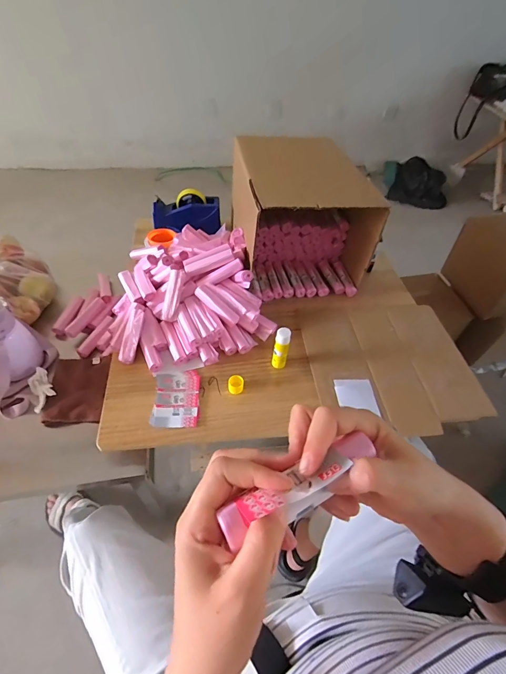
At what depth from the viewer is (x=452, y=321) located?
1.38 metres

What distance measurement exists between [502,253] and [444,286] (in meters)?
0.27

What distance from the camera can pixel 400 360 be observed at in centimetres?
78.1

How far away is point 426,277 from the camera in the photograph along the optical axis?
4.370 ft

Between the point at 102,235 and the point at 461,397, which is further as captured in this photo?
the point at 102,235

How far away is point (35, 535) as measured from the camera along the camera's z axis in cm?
95.5

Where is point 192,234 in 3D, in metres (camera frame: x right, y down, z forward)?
(-0.156, -0.264, 0.885)

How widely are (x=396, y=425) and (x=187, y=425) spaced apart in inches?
16.28

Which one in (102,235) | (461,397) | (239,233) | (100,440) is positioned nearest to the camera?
(100,440)

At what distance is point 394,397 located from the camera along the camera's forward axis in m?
0.72

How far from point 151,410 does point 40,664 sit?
0.75 meters

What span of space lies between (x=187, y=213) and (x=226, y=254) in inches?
10.75

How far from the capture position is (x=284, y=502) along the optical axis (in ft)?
0.69

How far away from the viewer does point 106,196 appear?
229.7 centimetres

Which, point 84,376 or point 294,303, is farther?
point 294,303

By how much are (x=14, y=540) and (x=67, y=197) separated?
2.04 metres

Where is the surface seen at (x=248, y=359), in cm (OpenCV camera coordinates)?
(-1.0, 5.0, 77.2)

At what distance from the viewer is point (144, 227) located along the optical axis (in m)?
1.09

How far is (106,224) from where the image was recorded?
92.73 inches

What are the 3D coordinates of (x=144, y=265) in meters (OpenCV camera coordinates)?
(-0.278, -0.185, 0.881)

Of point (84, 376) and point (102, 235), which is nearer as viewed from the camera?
point (84, 376)

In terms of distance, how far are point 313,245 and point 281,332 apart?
1.206 feet

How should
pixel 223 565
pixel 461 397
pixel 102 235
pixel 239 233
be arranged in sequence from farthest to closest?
pixel 102 235 > pixel 239 233 > pixel 461 397 > pixel 223 565
